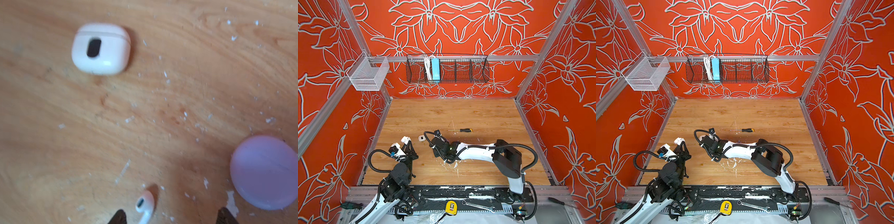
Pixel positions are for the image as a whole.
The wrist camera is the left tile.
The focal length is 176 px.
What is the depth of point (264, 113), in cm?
15.4
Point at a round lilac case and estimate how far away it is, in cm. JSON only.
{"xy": [266, 173], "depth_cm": 12.5}
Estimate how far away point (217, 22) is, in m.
0.179
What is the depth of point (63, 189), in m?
0.155
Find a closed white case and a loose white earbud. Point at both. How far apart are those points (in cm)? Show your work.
Closed white case: pixel (102, 49), depth ≈ 15.7 cm
Loose white earbud: pixel (143, 211), depth ≈ 14.4 cm
Offset across the image ≈ 13.5 cm
Depth offset = 15.7 - 14.4 = 1.3 cm
Total distance = √(offset across the image² + depth offset²) = √(13.5² + 1.3²) = 13.6 cm
